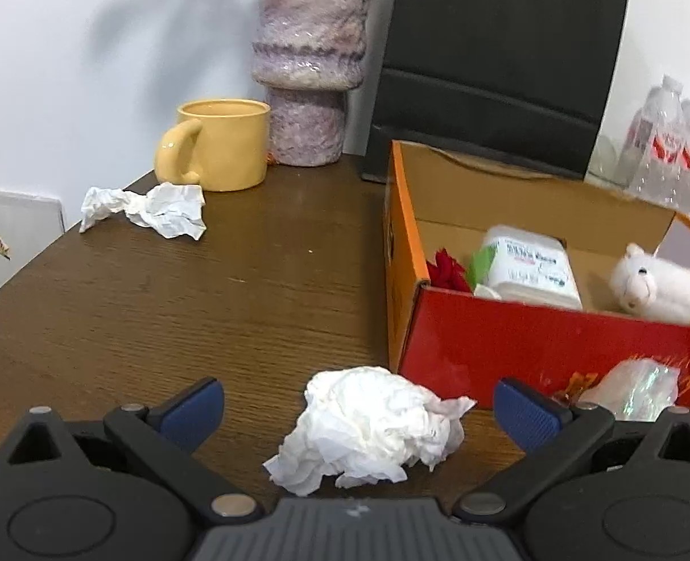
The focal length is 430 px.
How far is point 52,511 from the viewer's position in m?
0.048

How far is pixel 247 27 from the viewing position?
19.65 inches

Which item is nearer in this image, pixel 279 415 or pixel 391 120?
pixel 279 415

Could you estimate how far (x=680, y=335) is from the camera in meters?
0.169

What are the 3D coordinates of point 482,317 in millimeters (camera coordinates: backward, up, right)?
(-168, -15, 56)

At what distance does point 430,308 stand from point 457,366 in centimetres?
3.7

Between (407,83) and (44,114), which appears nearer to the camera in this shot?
(407,83)

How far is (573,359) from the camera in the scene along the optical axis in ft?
0.596

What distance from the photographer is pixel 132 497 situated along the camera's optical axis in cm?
5.6

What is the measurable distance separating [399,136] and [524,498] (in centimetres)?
43.3

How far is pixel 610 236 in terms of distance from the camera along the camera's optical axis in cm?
38.4

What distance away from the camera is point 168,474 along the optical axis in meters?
0.067

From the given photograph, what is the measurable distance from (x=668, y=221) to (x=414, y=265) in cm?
38.7

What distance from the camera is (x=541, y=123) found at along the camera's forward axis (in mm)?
411

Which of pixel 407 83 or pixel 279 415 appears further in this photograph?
pixel 407 83

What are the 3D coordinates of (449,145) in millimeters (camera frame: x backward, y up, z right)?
(-444, 149, 114)

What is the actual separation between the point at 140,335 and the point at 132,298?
1.49 inches

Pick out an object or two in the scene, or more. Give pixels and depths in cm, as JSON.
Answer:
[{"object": "red box", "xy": [533, 357], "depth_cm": 18.1}, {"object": "crumpled tissue", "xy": [371, 430], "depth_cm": 13.1}]
